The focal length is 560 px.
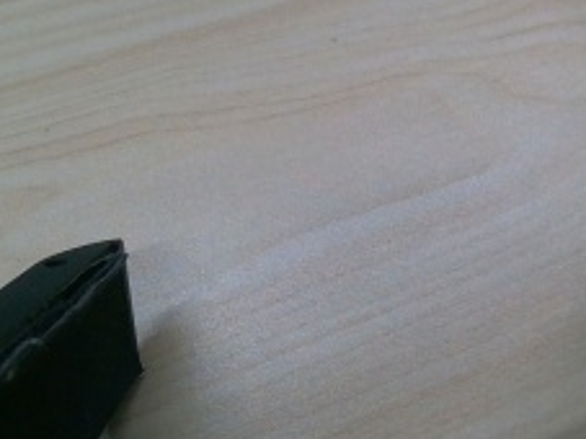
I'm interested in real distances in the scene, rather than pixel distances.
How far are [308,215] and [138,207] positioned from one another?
37 mm

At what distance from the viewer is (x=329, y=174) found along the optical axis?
12.2 centimetres

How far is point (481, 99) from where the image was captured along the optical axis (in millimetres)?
124

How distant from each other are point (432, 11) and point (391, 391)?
0.094 m

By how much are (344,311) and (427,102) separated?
2.07 inches

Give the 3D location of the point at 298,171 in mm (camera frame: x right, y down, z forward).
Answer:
(2, -10, 123)

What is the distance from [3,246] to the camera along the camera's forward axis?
126 mm

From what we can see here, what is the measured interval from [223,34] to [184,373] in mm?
84

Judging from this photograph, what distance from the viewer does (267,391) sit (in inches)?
4.01

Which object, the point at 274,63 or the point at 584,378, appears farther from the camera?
the point at 274,63

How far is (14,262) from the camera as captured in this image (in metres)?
0.124

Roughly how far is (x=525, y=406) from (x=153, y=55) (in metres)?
0.116

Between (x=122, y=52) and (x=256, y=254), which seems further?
(x=122, y=52)

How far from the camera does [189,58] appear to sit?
5.61 inches

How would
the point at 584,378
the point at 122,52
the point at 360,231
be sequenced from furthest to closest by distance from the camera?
the point at 122,52, the point at 360,231, the point at 584,378

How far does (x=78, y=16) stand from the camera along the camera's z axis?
0.154 metres

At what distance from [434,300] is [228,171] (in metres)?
0.053

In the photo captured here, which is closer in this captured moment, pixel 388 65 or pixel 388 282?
pixel 388 282

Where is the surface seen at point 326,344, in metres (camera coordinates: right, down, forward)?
(0.006, 0.023, 0.104)

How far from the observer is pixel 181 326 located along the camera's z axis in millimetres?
111

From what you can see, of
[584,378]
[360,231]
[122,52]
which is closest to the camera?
[584,378]

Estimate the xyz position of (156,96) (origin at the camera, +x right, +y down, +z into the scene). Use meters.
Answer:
(-0.032, -0.029, 0.138)

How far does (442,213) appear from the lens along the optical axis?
0.113 m
